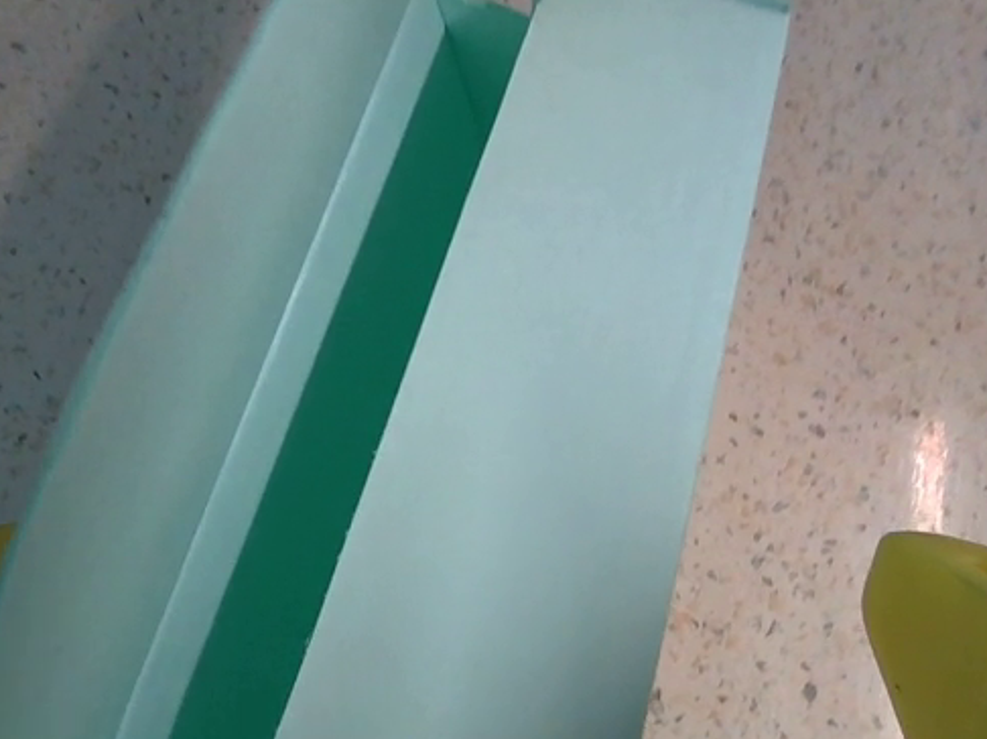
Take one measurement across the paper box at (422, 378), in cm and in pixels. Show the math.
True size ~ 6.9 cm
Edges: (139, 264), (690, 487)
Apparent size = sqrt((690 - 139)**2 + (487 - 264)**2) = 594 px
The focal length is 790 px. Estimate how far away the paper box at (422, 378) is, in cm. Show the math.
Distance = focal length * true size / apparent size = 790 * 6.9 / 594 = 9.2 cm
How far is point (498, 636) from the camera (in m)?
0.091
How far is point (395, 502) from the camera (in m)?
0.096
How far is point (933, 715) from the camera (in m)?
0.081
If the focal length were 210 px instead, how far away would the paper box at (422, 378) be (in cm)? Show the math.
Distance = focal length * true size / apparent size = 210 * 6.9 / 594 = 2.4 cm
